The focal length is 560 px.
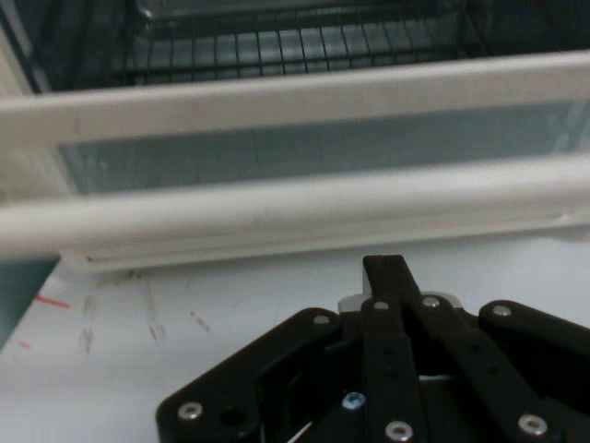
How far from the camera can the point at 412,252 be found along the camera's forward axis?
482 millimetres

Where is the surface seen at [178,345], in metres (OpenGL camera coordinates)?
(-0.089, -0.095, -0.427)

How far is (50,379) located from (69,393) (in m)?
0.021

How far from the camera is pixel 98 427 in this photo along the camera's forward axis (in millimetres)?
382

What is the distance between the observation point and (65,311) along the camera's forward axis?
452 mm

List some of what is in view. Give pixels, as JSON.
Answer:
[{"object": "handle bar", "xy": [277, 203]}, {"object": "door glass", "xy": [305, 148]}]

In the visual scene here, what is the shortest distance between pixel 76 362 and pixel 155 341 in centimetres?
5.8

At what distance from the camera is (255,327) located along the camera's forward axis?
0.436 metres

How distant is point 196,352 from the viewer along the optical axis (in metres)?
0.422

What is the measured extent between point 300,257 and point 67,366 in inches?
7.91

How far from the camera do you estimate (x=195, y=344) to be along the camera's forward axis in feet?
1.400

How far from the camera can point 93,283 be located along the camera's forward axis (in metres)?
0.470

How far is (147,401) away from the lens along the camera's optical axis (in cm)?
39.4

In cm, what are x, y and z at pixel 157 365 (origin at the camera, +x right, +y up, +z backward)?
(-10.2, -10.8, -41.5)
